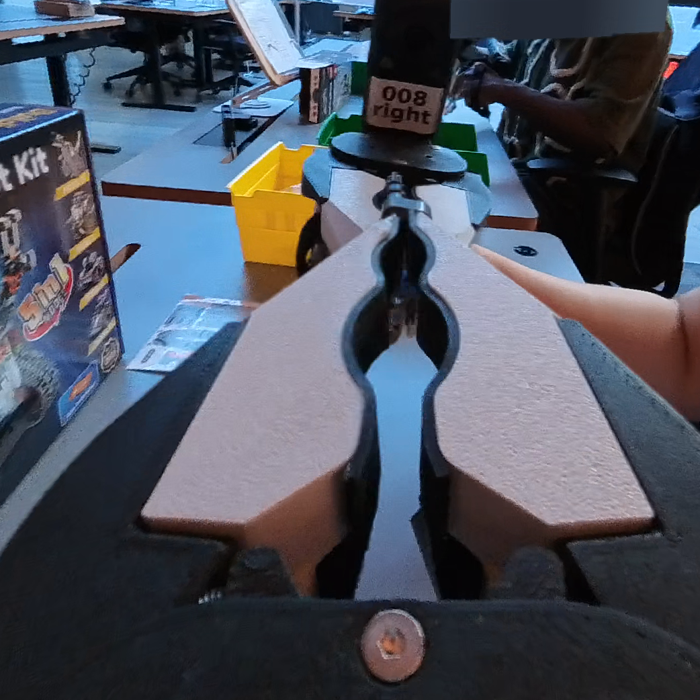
### What's the z-distance of pixel x=567, y=95 from the camera?
A: 2.651m
B: 1.700m
C: 1.090m
D: 4.135m
C: 1.090m

### Quick one: depth of pixel x=344, y=431?
A: 0.079m
B: 0.043m
A: 0.079m

### Is pixel x=213, y=568 in front of pixel x=348, y=23, as seen from the camera?
A: No
B: Yes
B: Yes

### For pixel x=571, y=389 and pixel x=108, y=146, whose distance to the camera is larger?
A: pixel x=108, y=146
B: pixel x=571, y=389
A: pixel x=108, y=146

### What's the camera's distance to pixel x=553, y=629?
A: 0.096m
B: 0.171m
C: 0.054m
C: 0.054m

### Calculate the distance from pixel x=213, y=568 to pixel x=571, y=389.
A: 0.140m
B: 0.053m
C: 0.086m
B: 0.053m

